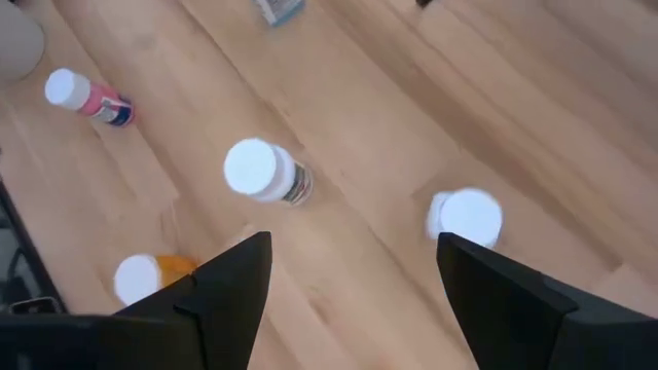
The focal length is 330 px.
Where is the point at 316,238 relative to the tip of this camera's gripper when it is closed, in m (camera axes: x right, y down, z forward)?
(-0.021, 0.031, 0.220)

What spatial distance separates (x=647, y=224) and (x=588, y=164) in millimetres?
63

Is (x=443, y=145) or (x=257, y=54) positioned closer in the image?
(x=443, y=145)

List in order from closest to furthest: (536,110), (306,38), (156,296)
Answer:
(156,296) < (536,110) < (306,38)

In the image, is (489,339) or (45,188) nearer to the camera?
(489,339)

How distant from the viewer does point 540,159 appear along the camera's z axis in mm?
293

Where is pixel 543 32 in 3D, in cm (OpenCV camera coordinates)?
(20.2, -14.5, 30.6)

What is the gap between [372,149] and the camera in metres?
0.33

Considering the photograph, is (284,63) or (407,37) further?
(284,63)

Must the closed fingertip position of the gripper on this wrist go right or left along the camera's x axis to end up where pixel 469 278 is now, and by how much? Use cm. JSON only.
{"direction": "right", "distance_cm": 2.6}

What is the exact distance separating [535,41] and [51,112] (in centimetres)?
57.2

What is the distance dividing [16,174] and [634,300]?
684mm

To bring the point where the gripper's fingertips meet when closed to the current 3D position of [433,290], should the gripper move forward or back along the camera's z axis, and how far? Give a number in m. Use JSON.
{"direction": "forward", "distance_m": 0.189}

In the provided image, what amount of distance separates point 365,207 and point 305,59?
0.17 meters

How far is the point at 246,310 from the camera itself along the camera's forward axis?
0.08 meters

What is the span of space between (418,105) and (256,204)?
19.1 centimetres

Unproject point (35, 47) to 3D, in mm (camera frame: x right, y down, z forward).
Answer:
(-390, -189, 443)

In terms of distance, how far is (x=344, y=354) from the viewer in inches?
12.12

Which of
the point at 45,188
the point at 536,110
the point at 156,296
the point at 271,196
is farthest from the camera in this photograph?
the point at 45,188

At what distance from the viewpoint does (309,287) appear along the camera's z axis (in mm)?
324

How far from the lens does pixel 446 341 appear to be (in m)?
0.29

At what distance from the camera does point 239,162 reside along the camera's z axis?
254mm

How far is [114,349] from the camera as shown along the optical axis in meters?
0.04

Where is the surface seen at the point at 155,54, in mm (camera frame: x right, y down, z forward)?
(-210, -164, 407)

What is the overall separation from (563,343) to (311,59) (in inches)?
13.69

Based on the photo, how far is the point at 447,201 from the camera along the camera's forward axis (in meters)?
0.23

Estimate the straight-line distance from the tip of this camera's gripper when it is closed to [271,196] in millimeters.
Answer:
168
